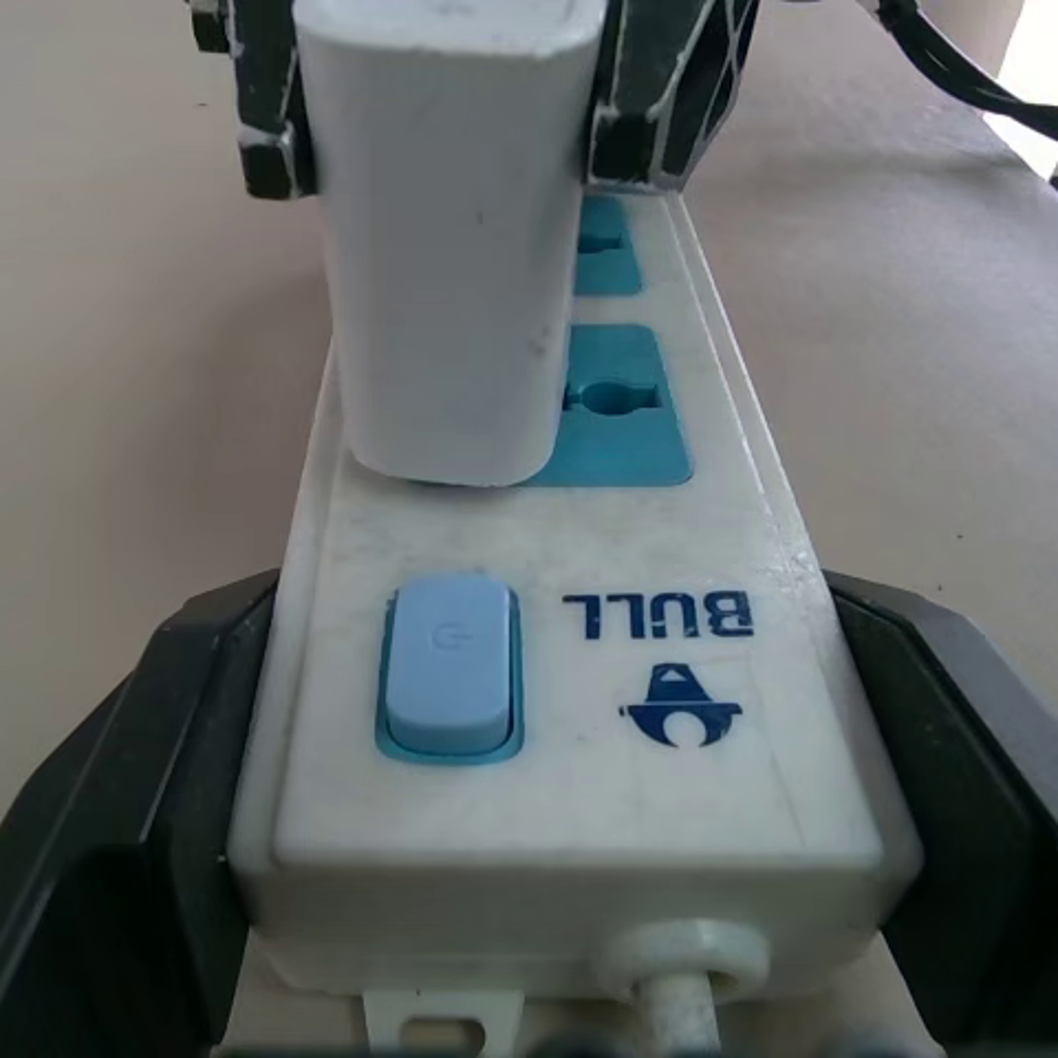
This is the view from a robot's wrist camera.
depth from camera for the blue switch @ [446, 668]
3.1 in
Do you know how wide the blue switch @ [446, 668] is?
0.5 in
